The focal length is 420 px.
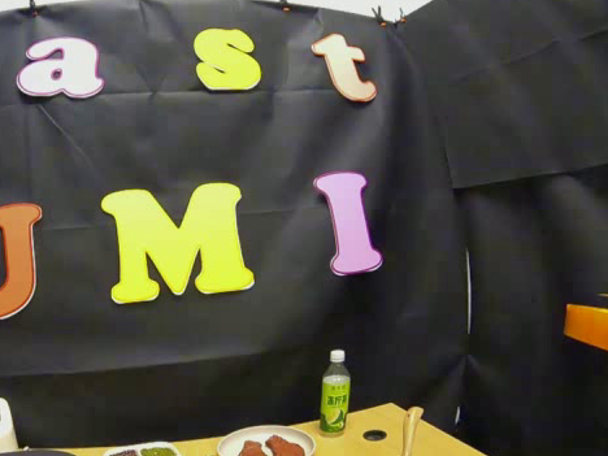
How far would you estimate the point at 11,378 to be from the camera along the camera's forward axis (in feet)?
2.18

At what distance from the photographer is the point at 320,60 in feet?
3.83

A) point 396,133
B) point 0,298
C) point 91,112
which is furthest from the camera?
point 396,133

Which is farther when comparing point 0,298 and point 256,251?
point 256,251

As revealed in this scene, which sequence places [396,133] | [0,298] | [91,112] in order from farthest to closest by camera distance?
[396,133] → [91,112] → [0,298]

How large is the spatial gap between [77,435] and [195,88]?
999 millimetres

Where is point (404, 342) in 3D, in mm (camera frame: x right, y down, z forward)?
(278, 305, 1016)

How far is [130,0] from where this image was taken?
94.5cm

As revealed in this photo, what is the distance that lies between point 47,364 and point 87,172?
0.51 m

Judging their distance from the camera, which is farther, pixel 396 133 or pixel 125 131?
pixel 396 133

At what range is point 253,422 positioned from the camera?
2.984ft

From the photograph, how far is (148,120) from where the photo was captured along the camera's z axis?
0.92 metres

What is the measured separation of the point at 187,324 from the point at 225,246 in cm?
22.4

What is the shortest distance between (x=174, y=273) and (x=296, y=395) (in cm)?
45.4

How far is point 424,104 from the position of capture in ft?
3.95

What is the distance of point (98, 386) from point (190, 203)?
52.6 cm

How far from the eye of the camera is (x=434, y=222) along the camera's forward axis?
1.11 m

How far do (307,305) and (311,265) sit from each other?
0.355ft

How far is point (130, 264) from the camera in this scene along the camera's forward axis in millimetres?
852

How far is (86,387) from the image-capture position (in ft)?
2.46

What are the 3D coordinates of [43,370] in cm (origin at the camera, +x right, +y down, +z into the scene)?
(-53.7, 35.1, 70.4)

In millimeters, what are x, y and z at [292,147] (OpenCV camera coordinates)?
(-17, -230, 1061)
